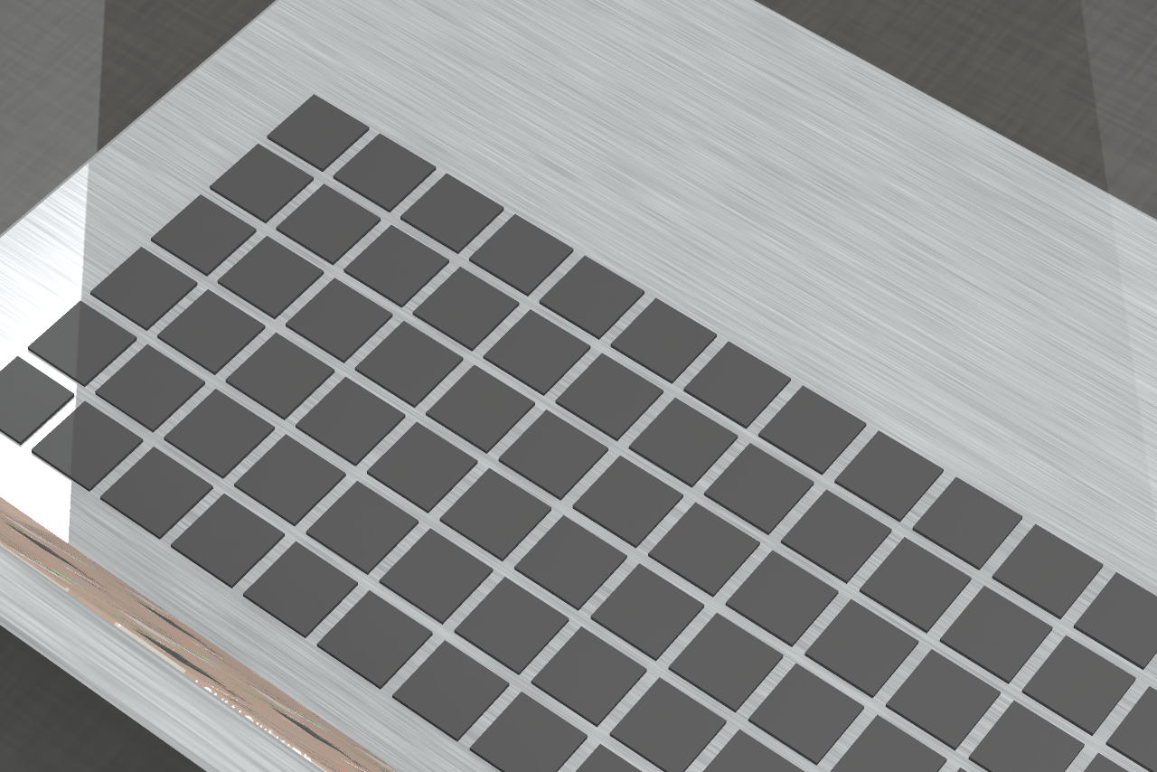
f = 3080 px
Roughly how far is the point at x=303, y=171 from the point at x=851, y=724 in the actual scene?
17.9 centimetres
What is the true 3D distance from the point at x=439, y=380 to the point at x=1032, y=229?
13.5 centimetres
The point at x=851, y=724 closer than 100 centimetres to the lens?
Yes
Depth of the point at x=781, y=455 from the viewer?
63.1 centimetres
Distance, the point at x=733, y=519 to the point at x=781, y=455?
1.9 centimetres
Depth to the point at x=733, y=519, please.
62.1 centimetres
